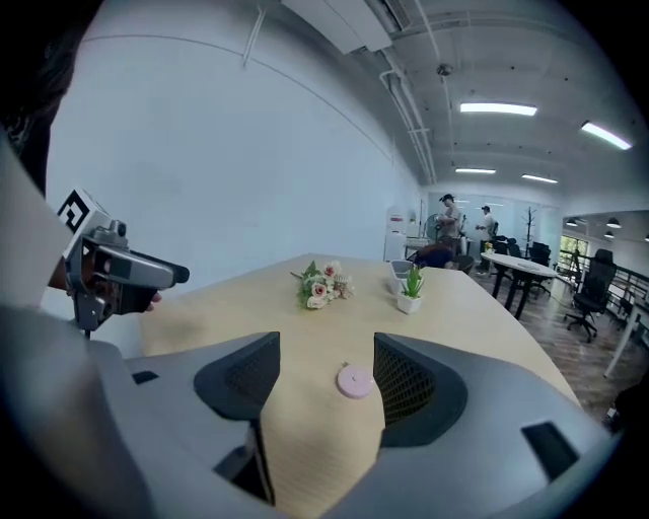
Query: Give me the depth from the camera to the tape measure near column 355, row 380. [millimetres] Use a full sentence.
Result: The tape measure near column 355, row 380 appears at a camera distance of 177 mm.
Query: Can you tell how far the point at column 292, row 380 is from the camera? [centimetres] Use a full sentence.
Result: In this image, the depth of the point at column 292, row 380 is roughly 18.7 cm.
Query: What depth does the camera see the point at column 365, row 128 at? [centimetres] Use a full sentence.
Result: Relative to the camera, the point at column 365, row 128 sits at a depth of 165.7 cm.
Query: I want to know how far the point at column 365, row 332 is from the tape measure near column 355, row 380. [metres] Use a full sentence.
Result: The 3D distance between the point at column 365, row 332 and the tape measure near column 355, row 380 comes to 0.126 m.
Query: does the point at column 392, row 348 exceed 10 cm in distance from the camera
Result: No.
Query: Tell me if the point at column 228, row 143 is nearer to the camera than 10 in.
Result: No.
